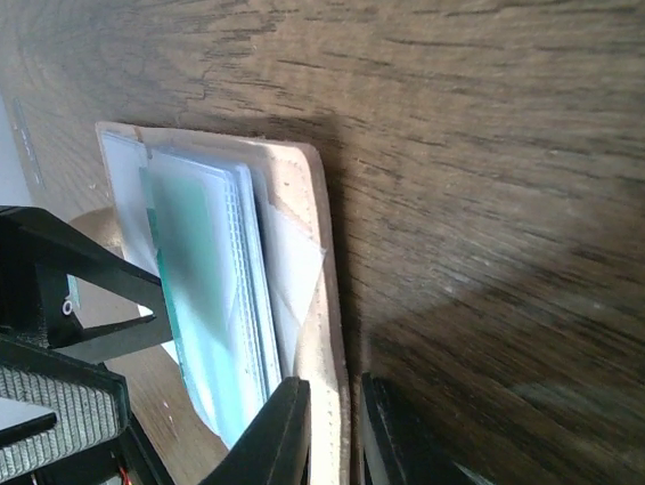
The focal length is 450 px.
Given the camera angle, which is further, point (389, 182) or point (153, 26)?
point (153, 26)

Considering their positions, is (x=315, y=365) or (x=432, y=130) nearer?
(x=432, y=130)

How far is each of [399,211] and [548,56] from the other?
0.03m

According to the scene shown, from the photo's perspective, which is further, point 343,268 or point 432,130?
point 343,268

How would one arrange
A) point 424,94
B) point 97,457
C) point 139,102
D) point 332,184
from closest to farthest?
point 424,94 → point 332,184 → point 139,102 → point 97,457

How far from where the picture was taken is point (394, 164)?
0.07m

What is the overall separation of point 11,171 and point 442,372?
2.215ft

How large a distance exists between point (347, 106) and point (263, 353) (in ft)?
0.21

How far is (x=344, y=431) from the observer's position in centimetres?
10.3

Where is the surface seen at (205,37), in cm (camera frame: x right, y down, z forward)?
(-3.0, -5.2, 11.3)

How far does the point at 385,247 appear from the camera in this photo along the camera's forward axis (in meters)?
0.08

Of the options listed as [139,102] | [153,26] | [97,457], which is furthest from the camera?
[97,457]

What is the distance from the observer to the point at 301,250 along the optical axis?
9.2 cm

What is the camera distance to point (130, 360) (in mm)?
321

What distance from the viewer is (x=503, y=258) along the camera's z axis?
0.06 m

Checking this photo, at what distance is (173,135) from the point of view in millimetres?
137

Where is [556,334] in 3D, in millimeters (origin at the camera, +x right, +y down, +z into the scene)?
(32, 13, 60)

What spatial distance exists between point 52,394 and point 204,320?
43 mm

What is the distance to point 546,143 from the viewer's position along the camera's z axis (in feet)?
0.18

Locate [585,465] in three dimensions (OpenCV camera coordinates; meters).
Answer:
(0.037, 0.032, 0.062)

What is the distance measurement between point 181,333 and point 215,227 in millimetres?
65

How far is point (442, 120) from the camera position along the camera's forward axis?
0.07 m

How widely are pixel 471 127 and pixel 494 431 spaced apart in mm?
50
